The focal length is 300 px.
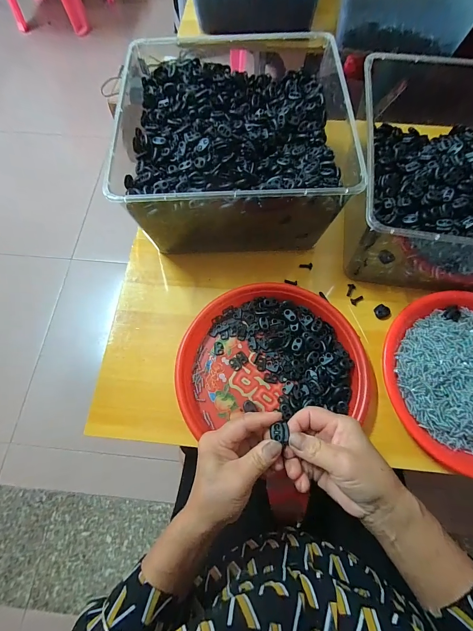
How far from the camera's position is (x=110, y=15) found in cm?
189.5

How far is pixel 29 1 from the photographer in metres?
1.848

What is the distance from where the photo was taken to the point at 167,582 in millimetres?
270

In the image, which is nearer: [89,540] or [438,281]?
[438,281]

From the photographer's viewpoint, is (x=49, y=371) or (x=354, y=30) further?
(x=49, y=371)

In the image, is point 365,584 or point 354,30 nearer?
point 365,584

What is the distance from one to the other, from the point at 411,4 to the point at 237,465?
2.891ft

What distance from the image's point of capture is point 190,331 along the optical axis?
1.293 feet

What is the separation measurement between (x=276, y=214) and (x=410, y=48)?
0.551 metres

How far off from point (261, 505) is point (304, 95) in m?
0.635

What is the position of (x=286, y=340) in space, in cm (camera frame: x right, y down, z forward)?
(6.8, 3.4, 40.6)

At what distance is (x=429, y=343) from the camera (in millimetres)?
384

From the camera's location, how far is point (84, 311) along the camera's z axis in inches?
47.09

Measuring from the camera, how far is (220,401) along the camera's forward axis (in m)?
0.387

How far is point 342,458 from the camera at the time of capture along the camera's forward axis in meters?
0.266

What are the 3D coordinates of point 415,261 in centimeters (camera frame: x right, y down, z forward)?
(24.9, -7.5, 41.6)

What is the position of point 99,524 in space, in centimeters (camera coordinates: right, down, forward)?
(-36.2, 55.1, 78.8)

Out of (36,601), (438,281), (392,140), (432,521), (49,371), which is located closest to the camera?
(432,521)

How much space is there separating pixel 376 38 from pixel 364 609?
931mm

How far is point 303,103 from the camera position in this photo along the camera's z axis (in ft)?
1.472

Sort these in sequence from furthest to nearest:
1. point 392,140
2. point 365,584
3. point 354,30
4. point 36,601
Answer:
point 36,601, point 354,30, point 392,140, point 365,584

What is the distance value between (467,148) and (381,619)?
58.1 centimetres

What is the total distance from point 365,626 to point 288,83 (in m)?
0.630
